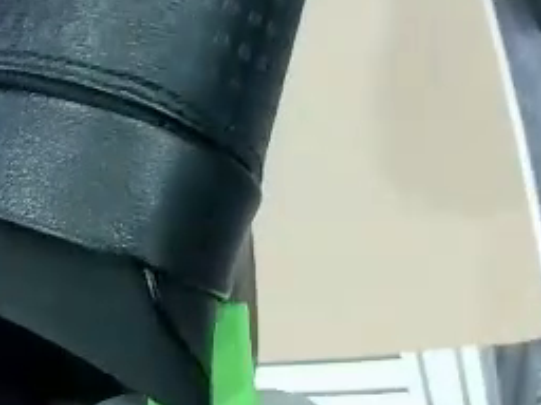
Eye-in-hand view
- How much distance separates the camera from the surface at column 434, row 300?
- 16.0 in.
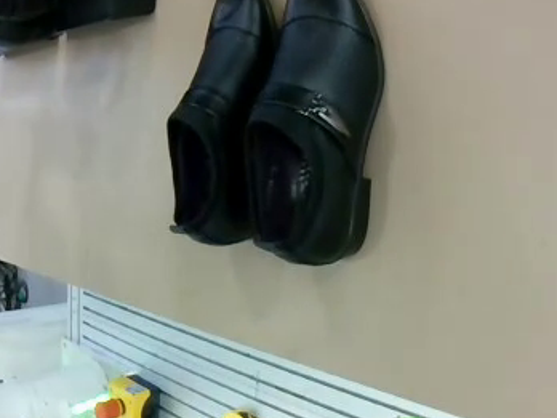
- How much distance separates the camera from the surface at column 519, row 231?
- 16.5 in.
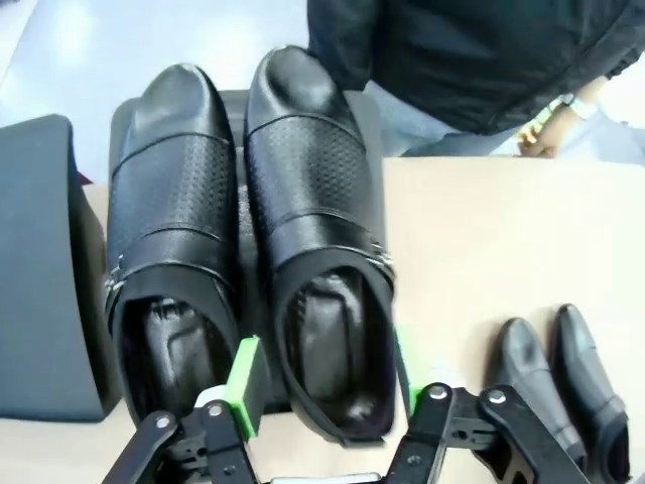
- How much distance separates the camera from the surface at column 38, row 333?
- 8.6 in.
